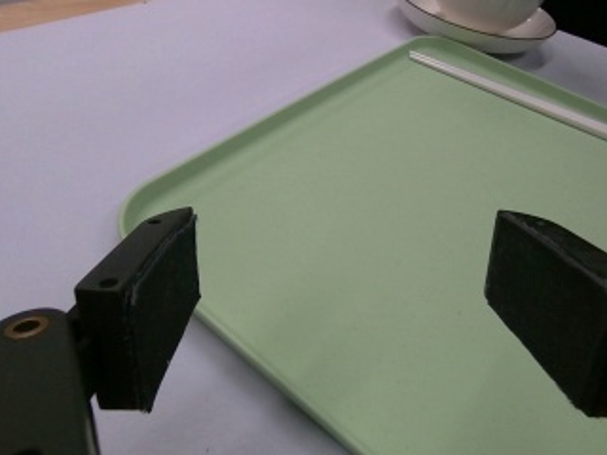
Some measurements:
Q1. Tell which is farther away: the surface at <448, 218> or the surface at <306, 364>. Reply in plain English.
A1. The surface at <448, 218>, it's more distant.

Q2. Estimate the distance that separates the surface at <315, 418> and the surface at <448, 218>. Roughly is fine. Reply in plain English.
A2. Somewhere around 15cm.

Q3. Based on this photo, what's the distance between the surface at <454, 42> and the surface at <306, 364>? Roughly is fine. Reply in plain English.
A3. ~36cm

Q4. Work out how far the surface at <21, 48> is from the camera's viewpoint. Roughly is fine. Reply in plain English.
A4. 31cm from the camera.

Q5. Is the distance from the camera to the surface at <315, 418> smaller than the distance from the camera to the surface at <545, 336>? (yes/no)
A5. no

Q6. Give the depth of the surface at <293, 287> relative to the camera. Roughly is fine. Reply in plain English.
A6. I'd estimate 20cm.

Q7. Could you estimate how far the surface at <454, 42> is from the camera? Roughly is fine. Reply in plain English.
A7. The camera is 41cm from the surface at <454, 42>.

